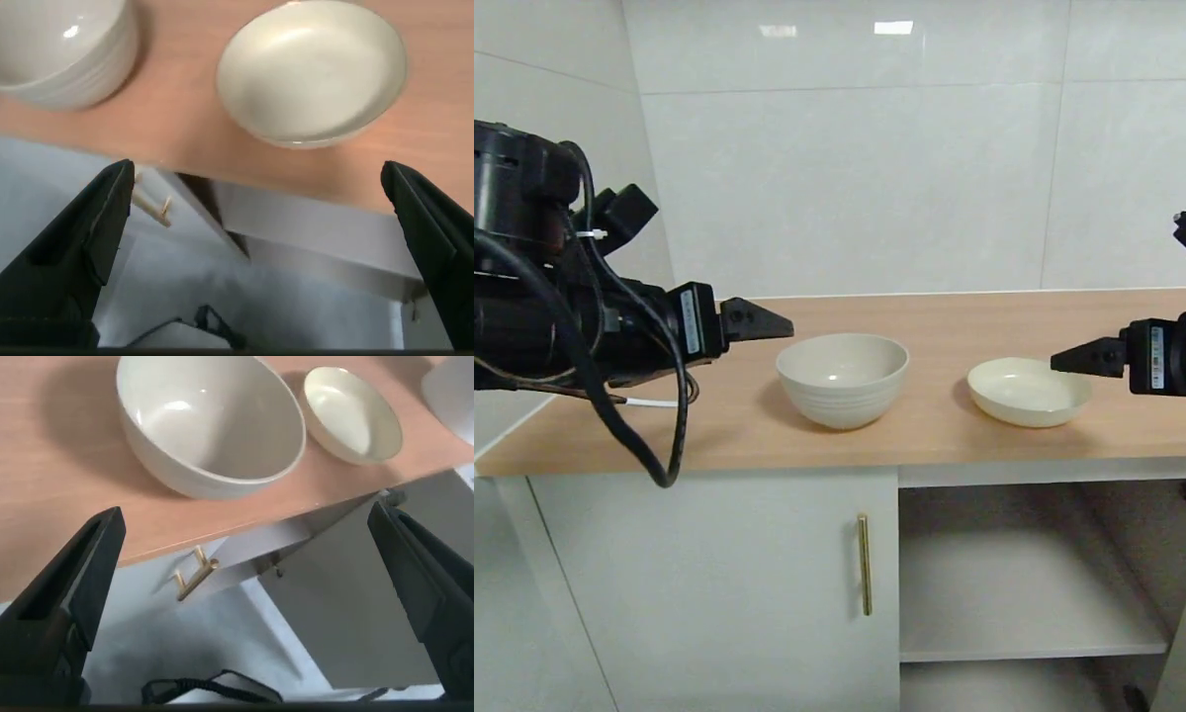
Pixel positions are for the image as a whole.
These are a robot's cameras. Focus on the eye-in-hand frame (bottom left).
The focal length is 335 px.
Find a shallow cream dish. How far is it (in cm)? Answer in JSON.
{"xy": [352, 415], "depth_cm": 43.2}
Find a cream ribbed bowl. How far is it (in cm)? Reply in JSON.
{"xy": [204, 425], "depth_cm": 30.6}
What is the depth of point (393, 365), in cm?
55.9
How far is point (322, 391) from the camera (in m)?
0.425
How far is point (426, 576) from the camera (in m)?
0.092
